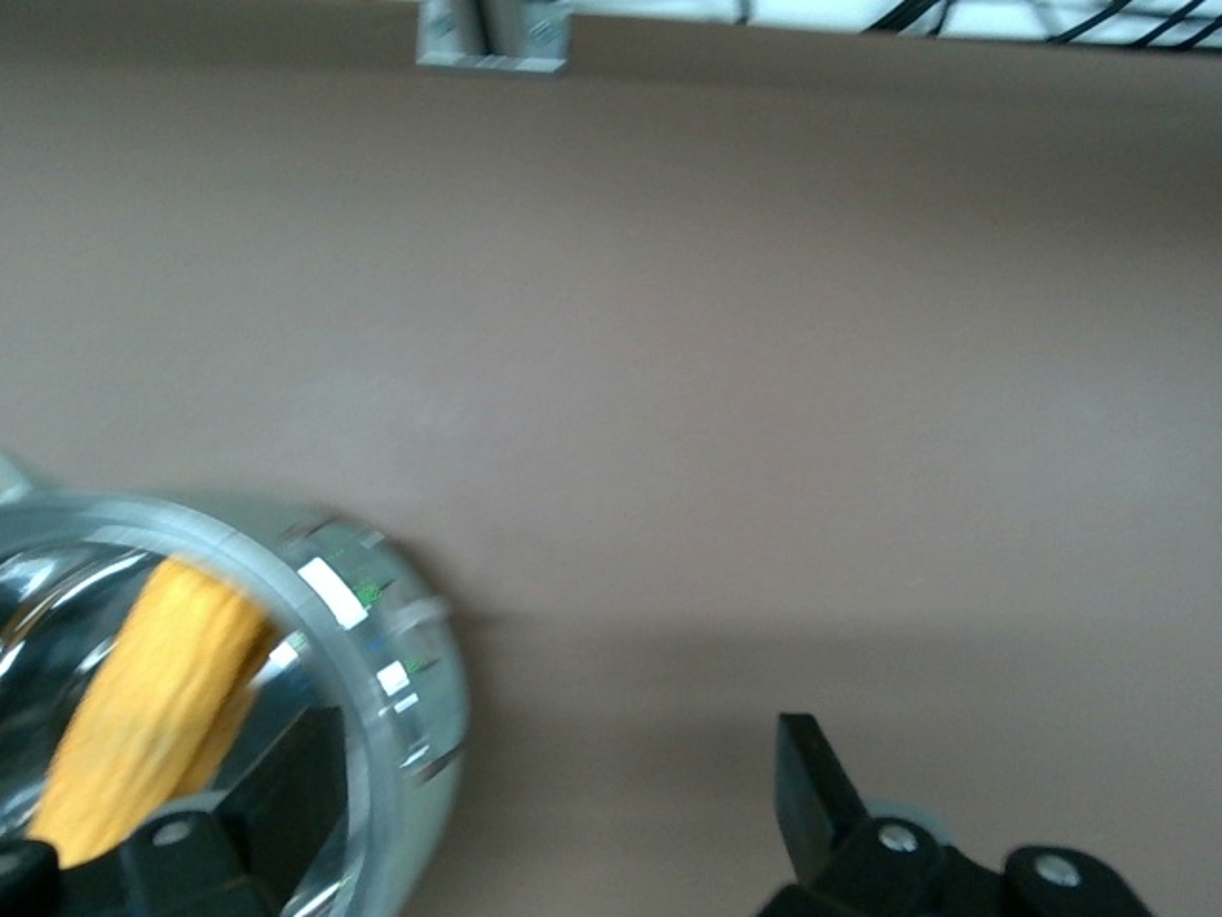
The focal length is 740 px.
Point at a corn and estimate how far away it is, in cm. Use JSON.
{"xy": [142, 696], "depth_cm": 30.4}
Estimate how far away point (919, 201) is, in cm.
43.2
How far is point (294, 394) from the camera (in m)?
0.409
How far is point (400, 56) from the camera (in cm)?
42.5
